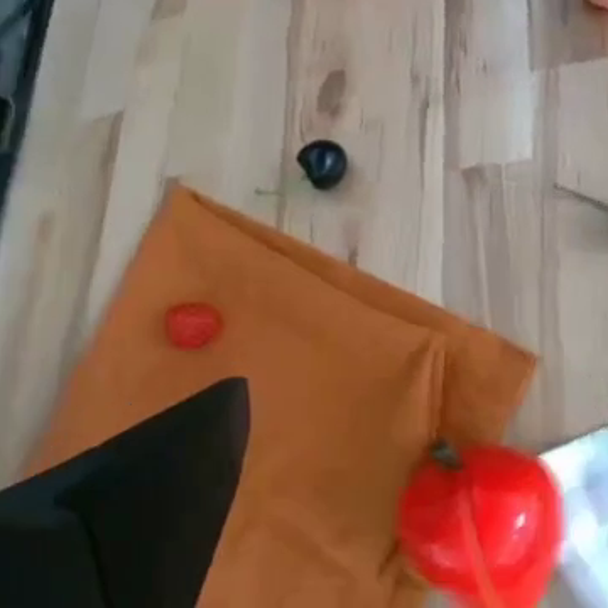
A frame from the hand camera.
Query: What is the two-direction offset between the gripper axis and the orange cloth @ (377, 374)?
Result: 0.015 m to the left, then 0.062 m down
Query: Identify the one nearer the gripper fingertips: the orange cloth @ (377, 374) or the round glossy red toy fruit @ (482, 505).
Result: round glossy red toy fruit
